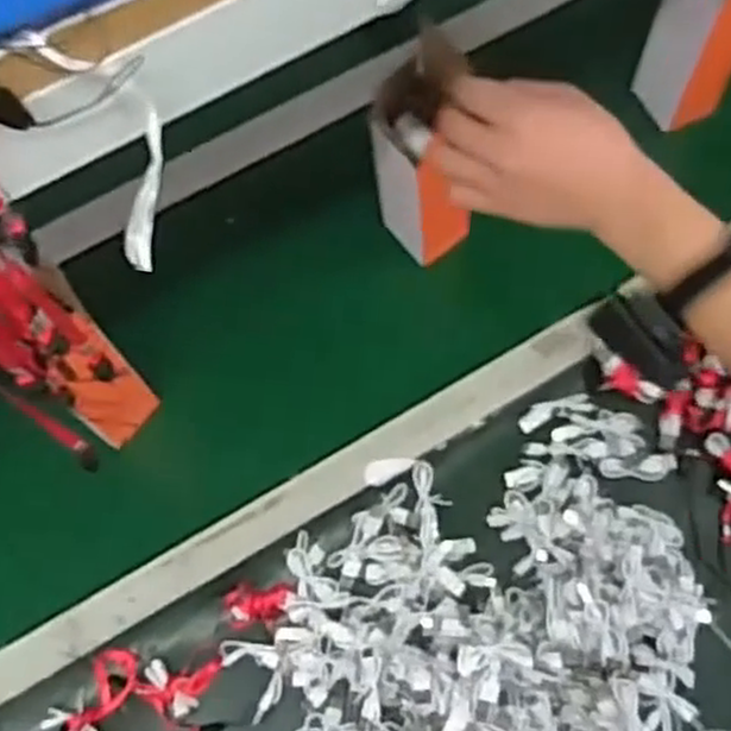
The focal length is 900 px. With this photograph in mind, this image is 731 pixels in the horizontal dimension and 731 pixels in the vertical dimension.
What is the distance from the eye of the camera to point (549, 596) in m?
0.69

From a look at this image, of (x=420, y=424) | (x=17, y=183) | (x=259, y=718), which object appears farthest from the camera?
(x=420, y=424)

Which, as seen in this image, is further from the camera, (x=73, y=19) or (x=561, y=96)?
(x=561, y=96)

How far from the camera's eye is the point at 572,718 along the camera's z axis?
2.223 ft

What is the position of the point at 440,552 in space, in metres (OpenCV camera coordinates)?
(0.062, 0.154, 0.735)

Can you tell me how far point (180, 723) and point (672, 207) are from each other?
0.52 m

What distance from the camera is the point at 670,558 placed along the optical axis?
71.4 cm

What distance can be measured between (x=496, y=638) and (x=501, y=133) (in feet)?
1.20

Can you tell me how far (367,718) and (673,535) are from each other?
28.4cm

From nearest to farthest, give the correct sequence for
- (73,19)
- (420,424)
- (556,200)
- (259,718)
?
(73,19) < (556,200) < (259,718) < (420,424)

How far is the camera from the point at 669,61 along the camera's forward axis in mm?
834

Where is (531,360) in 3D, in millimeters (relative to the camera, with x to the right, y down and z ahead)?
(153, -3, 826)

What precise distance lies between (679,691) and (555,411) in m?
0.25

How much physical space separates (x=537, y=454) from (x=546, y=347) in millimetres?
109

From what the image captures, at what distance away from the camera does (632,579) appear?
0.69 metres

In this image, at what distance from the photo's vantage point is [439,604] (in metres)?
0.73

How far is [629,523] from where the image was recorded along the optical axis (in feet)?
2.41

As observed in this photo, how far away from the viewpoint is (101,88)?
0.30m

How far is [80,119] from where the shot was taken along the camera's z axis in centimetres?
30.5

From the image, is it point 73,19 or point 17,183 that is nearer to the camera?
point 73,19

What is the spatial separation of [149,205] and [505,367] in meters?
0.54

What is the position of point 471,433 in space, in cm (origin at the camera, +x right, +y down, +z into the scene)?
(9.4, 6.1, 79.3)

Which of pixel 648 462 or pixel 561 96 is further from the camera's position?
pixel 648 462
